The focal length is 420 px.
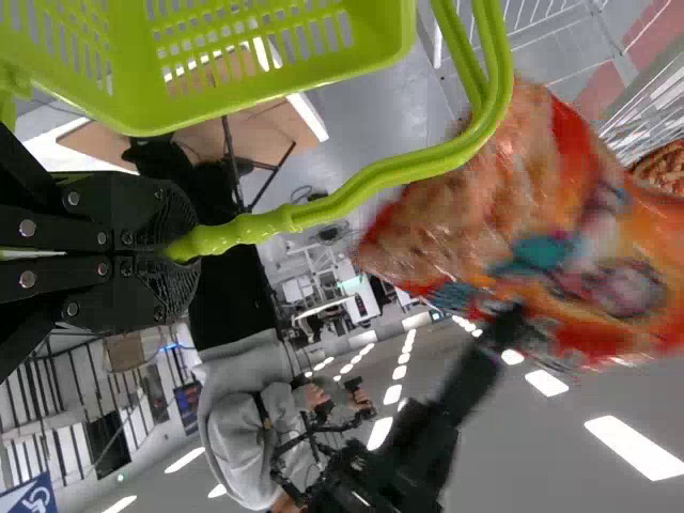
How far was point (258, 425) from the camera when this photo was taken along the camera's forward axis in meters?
1.475

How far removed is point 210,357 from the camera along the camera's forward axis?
1.588m

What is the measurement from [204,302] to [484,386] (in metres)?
1.384

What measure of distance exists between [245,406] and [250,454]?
158 mm

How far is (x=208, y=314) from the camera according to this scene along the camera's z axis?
157.0cm

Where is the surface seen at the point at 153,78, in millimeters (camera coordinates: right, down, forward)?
(-135, -125, 298)

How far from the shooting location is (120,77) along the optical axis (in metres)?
0.282

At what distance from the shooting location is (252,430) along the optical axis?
1.462 meters

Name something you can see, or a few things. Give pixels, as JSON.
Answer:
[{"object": "green basket", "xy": [353, 31]}, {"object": "held bag", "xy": [577, 236]}]

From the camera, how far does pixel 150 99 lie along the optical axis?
29.8cm

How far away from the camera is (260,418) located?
1.499m

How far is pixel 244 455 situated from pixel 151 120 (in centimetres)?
137.4

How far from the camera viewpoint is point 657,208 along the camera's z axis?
0.220m

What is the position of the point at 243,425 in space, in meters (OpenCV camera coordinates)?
(-0.340, 0.603, 1.451)
